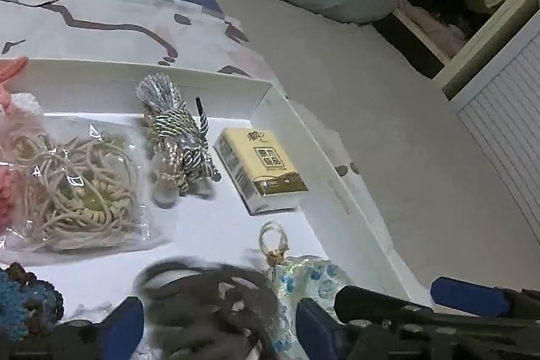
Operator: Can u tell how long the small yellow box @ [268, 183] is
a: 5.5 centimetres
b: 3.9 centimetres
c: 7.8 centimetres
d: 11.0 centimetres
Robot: c
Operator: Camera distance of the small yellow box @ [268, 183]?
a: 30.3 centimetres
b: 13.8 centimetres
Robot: a
